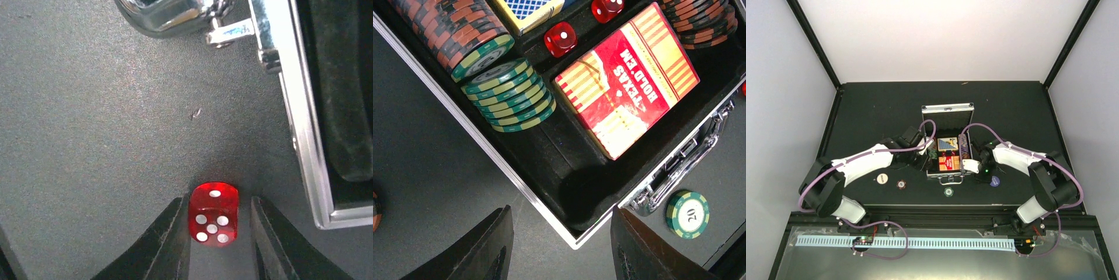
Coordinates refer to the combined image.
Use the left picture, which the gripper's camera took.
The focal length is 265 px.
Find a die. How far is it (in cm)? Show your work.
Pixel: (214, 214)
Opposite edges: (211, 245), (215, 182)
Apparent size = sqrt((215 - 211)^2 + (245 - 182)^2) = 63 px
Physical size ≈ 2.2 cm
Depth = focal length * physical size / apparent size = 265 * 2.2 / 63 = 9.3 cm
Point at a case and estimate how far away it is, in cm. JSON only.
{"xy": [306, 125], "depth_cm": 5.2}
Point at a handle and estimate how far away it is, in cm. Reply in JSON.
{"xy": [168, 4], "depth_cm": 6.2}
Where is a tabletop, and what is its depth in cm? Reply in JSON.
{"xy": [81, 125], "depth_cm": 9.7}
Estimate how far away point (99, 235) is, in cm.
11.3
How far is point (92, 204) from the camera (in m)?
0.11
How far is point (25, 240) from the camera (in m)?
0.12
